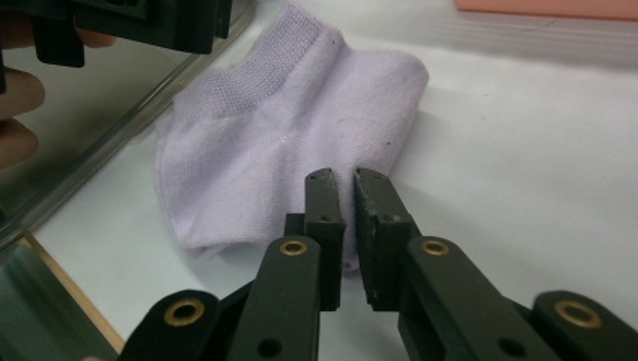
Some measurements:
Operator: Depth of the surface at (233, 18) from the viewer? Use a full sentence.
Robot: Measured from the camera, the surface at (233, 18) is 0.225 meters away.
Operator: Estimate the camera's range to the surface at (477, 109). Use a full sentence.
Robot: Judging by eye, the surface at (477, 109) is 0.133 meters from the camera.
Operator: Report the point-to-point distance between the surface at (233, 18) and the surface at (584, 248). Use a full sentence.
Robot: The straight-line distance between the surface at (233, 18) and the surface at (584, 248) is 0.229 meters.
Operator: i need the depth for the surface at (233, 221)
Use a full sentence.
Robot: Along the camera's viewing axis, the surface at (233, 221) is 0.098 meters out.
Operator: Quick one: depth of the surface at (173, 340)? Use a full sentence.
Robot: The depth of the surface at (173, 340) is 0.048 meters.
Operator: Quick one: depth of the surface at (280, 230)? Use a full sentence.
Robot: The distance from the camera to the surface at (280, 230) is 0.097 meters.
